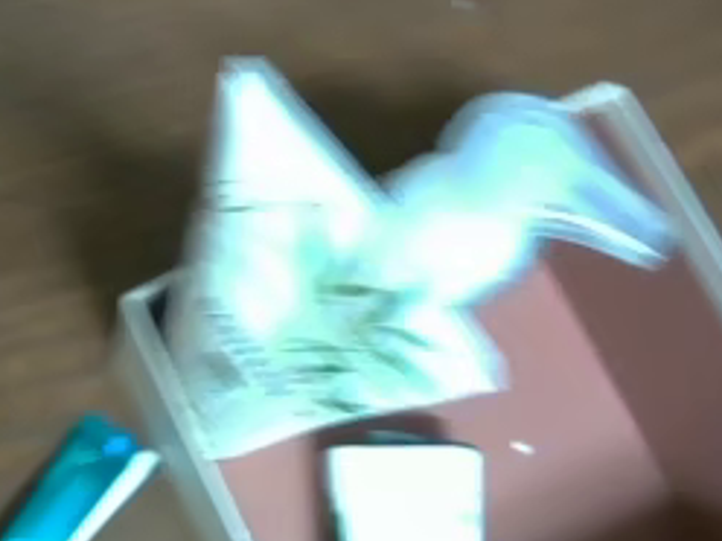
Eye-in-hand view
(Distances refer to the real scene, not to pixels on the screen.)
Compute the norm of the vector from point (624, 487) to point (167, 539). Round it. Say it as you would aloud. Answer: nineteen centimetres
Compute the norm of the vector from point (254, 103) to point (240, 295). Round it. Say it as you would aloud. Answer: four centimetres
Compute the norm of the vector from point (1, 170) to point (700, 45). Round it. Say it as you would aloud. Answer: thirty-three centimetres
